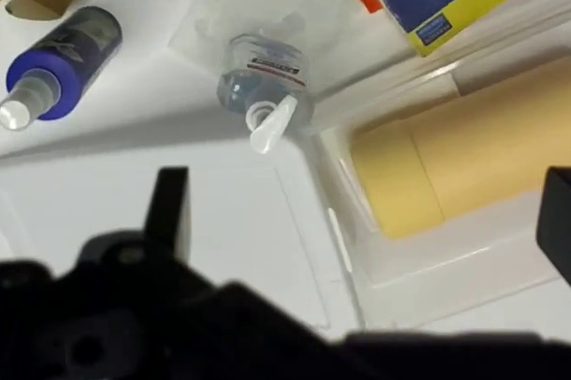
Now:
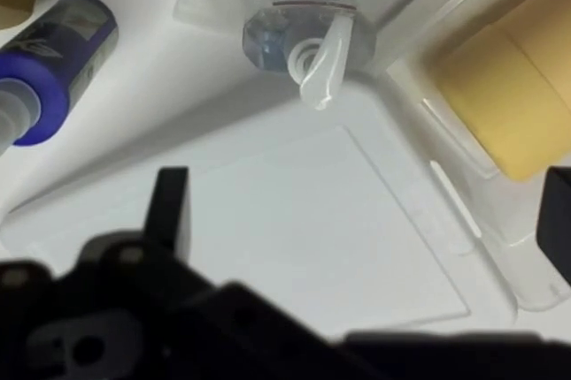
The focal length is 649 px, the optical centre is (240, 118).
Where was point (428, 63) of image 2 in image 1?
[350, 134]
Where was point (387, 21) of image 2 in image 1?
[328, 95]
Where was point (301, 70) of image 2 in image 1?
[255, 121]
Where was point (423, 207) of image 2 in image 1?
[315, 240]
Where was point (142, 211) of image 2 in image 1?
[102, 189]
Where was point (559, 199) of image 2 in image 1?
on the gripper
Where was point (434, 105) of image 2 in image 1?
[346, 167]
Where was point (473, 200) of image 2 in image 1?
[356, 246]
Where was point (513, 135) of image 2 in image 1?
[393, 205]
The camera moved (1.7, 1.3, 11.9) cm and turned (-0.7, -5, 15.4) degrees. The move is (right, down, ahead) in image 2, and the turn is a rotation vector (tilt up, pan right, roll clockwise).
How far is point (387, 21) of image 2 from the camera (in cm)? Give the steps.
Same point in image 1: (328, 95)
Lens distortion: small
Without the rotation = (328, 95) rotated by (0.7, 5, -15.4) degrees = (375, 56)
Parallax in y = 56 - 21 = 35 px
Pixels from centre = 56 - 118 = -62 px
Depth = (focal length * move down - pixels from centre * move ahead) / parallax = (649 * 1.3 - (-62) * 11.9) / 35 = (843.7 - (-737.8)) / 35 = 1581.5 / 35 = 45.2 cm
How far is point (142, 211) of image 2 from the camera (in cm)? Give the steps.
Same point in image 1: (102, 189)
Lens distortion: small
Without the rotation = (102, 189) rotated by (0.7, 5, -15.4) degrees = (182, 206)
Parallax in x = 182 - 142 = 40 px
Pixels from centre = 182 - 240 = -58 px
Depth = (focal length * move right - pixels from centre * move ahead) / parallax = (649 * 1.7 - (-58) * 11.9) / 40 = (1103.3 - (-690.2)) / 40 = 1793.5 / 40 = 44.8 cm
